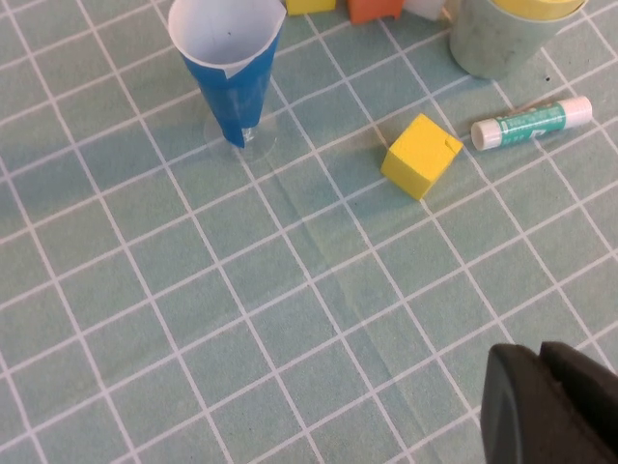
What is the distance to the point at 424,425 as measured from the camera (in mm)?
364

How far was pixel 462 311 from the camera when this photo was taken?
0.386 meters

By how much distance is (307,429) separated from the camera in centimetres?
36.1

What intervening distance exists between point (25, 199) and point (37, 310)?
7.8 centimetres

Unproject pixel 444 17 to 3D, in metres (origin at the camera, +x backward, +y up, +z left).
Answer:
(-0.445, 0.166, -0.101)

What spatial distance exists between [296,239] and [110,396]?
6.01 inches

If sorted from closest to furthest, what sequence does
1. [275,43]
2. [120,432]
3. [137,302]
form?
1. [275,43]
2. [120,432]
3. [137,302]

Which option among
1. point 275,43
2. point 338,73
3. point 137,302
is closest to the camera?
point 275,43

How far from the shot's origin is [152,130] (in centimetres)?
41.9

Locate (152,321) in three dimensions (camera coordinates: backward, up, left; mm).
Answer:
(-379, -53, 102)

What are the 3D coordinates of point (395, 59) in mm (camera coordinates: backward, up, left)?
(-434, 132, -62)

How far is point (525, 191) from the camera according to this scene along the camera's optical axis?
1.348 feet

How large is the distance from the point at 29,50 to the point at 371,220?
0.280 metres

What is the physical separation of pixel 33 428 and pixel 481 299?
29.1 cm

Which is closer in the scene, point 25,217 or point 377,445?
point 377,445

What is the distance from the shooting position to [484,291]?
39.0 centimetres

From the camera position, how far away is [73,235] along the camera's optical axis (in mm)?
394

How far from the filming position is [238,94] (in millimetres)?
332

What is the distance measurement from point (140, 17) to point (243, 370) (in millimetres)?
274

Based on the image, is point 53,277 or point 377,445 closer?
point 377,445

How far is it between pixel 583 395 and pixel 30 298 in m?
0.363

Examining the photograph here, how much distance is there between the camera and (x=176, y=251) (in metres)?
0.392

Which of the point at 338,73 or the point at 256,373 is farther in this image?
the point at 338,73
